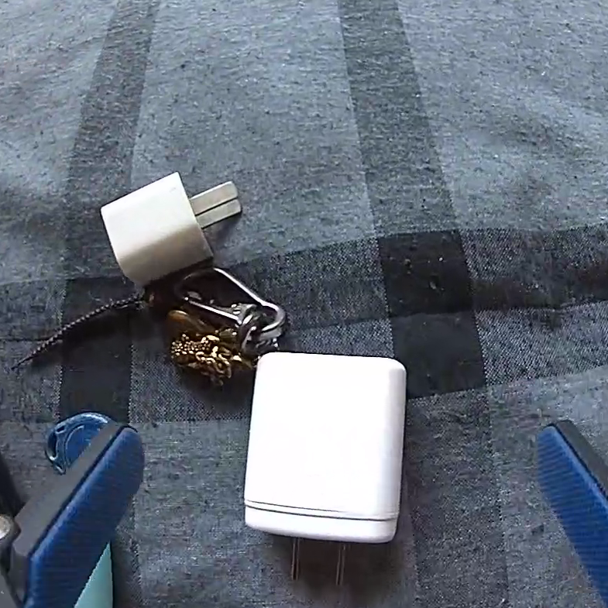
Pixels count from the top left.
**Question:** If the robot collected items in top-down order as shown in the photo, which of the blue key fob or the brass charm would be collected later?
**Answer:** the blue key fob

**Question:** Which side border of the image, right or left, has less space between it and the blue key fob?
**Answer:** left

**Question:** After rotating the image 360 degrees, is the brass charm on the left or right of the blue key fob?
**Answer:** right

